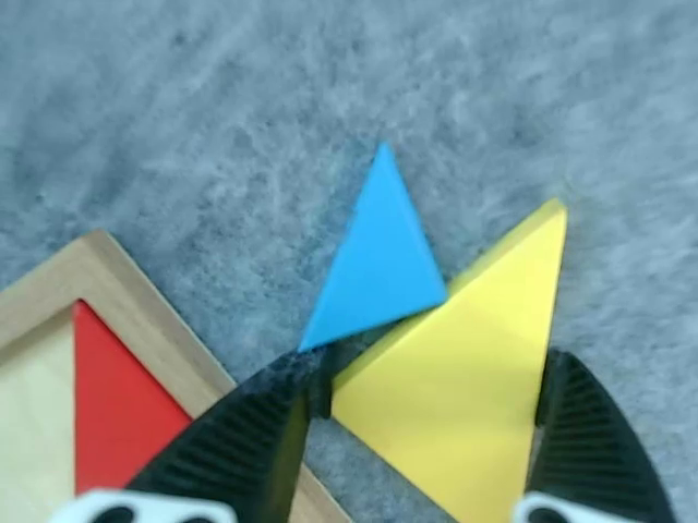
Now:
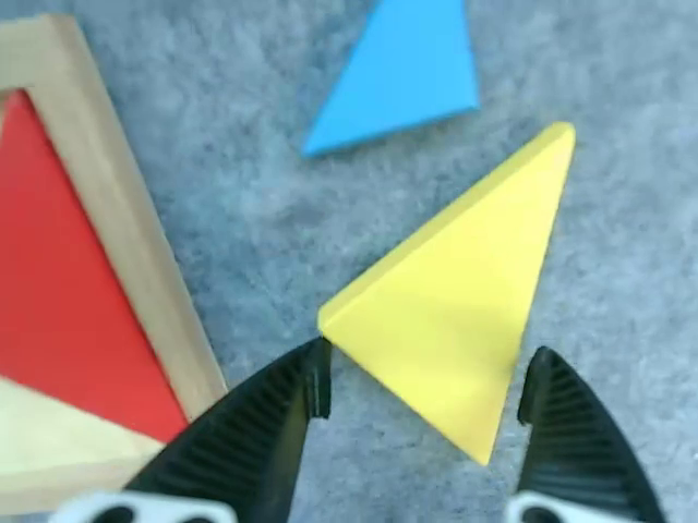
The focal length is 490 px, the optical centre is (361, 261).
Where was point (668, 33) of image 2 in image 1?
[613, 187]
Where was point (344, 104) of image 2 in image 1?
[329, 312]
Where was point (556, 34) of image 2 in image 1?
[505, 212]
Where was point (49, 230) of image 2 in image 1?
[116, 446]
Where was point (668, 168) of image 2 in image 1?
[655, 295]
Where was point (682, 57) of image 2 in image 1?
[634, 203]
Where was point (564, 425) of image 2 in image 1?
on the gripper
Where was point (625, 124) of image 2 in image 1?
[597, 268]
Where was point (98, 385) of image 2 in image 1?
out of view
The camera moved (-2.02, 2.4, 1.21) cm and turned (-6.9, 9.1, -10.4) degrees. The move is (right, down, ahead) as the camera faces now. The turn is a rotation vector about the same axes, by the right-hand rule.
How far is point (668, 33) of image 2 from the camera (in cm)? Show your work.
In image 1: (613, 187)
Lens distortion: small
Corrected for the turn = (613, 187) rotated by (6.9, -9.1, 10.4) degrees = (539, 171)
Shift in y = 171 − 33 = 138 px
Pixels from centre = 171 − 261 = -90 px
Depth = (focal length × move down − pixels from centre × move ahead) ÷ shift = (490 × 2.4 − (-90) × 1.21) ÷ 138 = (1176 − (-108.9)) ÷ 138 = 1284.9 ÷ 138 = 9.3 cm
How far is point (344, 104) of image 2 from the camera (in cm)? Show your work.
In image 1: (329, 312)
Lens distortion: small
Corrected for the turn = (329, 312) rotated by (6.9, -9.1, 10.4) degrees = (246, 240)
Shift in y = 240 − 104 = 136 px
Pixels from centre = 240 − 261 = -21 px
Depth = (focal length × move down − pixels from centre × move ahead) ÷ shift = (490 × 2.4 − (-21) × 1.21) ÷ 136 = (1176 − (-25.41)) ÷ 136 = 1201.41 ÷ 136 = 8.8 cm
